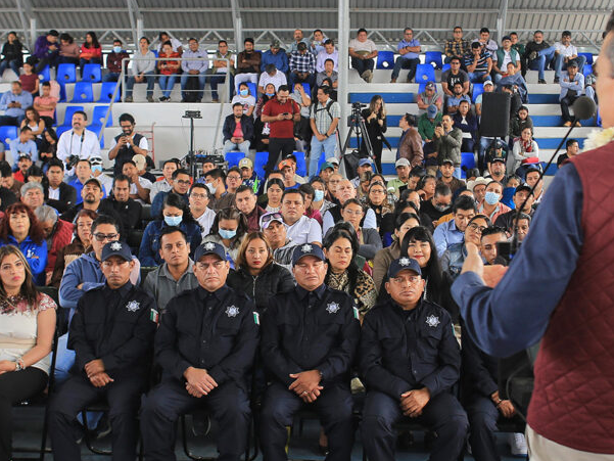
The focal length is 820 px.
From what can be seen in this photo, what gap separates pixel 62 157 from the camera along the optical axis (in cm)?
1186

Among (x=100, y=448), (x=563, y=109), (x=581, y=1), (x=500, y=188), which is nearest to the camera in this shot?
(x=100, y=448)

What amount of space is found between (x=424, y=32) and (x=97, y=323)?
14.5 metres

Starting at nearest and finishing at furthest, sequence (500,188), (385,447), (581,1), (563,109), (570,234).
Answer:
1. (570,234)
2. (385,447)
3. (500,188)
4. (563,109)
5. (581,1)

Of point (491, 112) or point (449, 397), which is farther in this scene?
point (491, 112)

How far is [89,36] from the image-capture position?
15974 mm

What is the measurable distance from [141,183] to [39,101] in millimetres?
5004

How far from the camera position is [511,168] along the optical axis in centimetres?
1239

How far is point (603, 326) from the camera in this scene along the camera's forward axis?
1509mm

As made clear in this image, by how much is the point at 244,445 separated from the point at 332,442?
47 cm

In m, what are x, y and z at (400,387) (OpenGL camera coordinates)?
(0.50, -0.83, -4.34)

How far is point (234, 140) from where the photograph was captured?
1276 cm

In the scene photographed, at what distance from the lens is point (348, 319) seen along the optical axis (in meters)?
4.58

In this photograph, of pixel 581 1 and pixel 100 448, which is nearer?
pixel 100 448

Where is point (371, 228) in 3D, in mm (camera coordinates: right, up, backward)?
(551, 18, -6977)

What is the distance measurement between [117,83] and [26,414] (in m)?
10.4

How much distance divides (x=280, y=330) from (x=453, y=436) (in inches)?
44.4

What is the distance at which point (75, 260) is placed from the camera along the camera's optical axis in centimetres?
554

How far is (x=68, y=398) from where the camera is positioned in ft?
14.6

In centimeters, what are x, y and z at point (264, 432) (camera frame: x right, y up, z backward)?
(-22, -105, -429)

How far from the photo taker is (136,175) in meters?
9.76

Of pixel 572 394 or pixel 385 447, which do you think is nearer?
pixel 572 394

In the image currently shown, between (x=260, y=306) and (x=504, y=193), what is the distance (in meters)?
5.41
